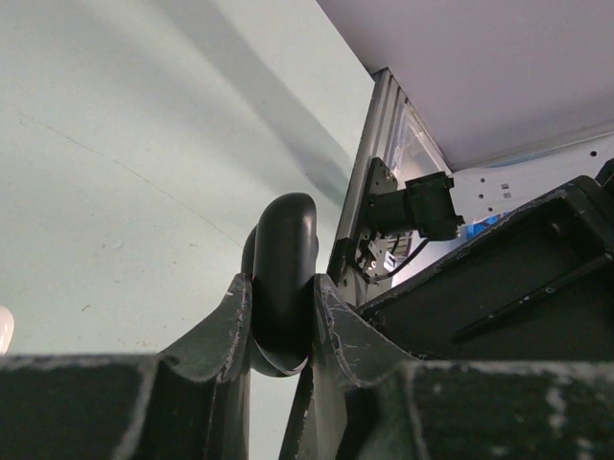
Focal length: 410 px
What distance is there between the spot at pixel (602, 269) and the spot at pixel (279, 221), in mm? Just the number.
97
What distance is there between the spot at pixel (353, 45) and the spot at pixel (454, 426), in mm? Just the number.
801
What distance is there between the spot at pixel (141, 302) and the spot at pixel (83, 226), in mm? Just the number.
76
What distance separates the spot at pixel (141, 302) from the camera, in mm? Just the number.
338
ok so the spot at pixel (279, 221) and the spot at pixel (602, 269), which one is further away from the camera in this shot
spot at pixel (279, 221)
